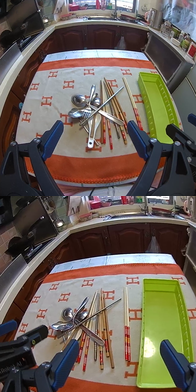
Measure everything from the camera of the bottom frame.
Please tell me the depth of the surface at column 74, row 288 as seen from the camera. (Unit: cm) 47.7
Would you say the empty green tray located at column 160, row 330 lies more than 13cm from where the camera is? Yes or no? yes
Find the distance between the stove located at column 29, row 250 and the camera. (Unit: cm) 82.4
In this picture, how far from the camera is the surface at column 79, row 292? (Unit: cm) 44.7
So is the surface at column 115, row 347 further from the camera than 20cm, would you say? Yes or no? yes
